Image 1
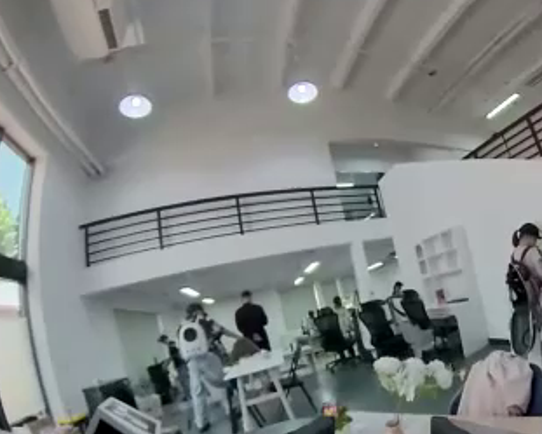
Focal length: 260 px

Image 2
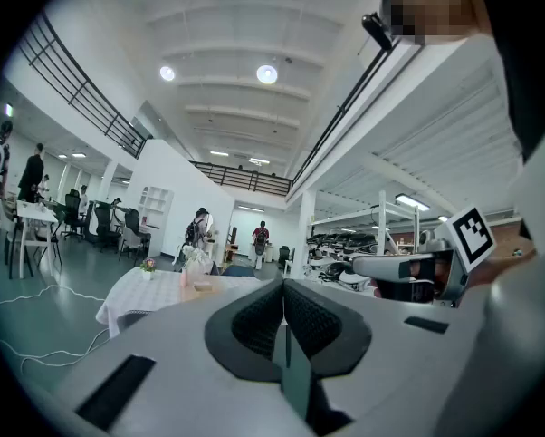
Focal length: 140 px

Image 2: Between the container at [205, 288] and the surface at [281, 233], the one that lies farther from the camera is the surface at [281, 233].
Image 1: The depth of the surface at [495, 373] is 0.53 metres.
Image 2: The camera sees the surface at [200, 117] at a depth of 5.52 metres.
